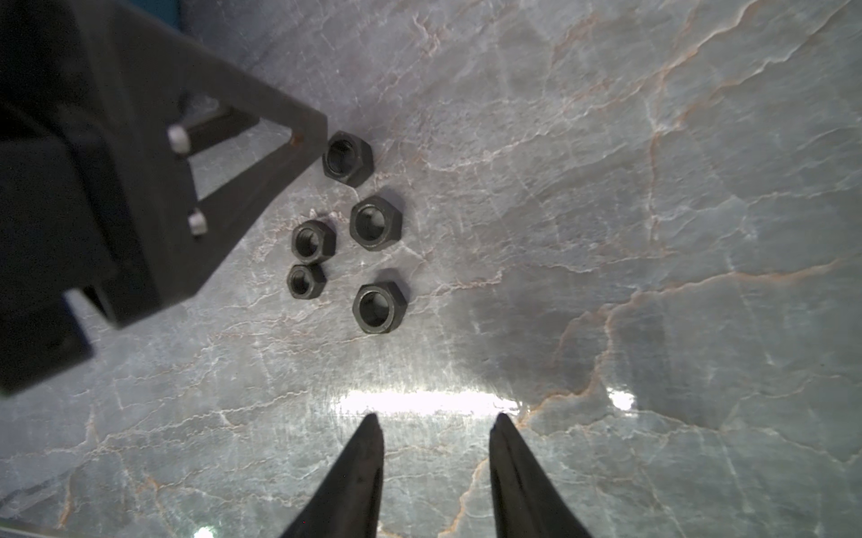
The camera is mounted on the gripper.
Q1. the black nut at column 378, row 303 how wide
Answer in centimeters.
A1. Roughly 2.7 cm.

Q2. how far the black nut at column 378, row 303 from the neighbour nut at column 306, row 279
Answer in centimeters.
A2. Straight line: 4.7 cm.

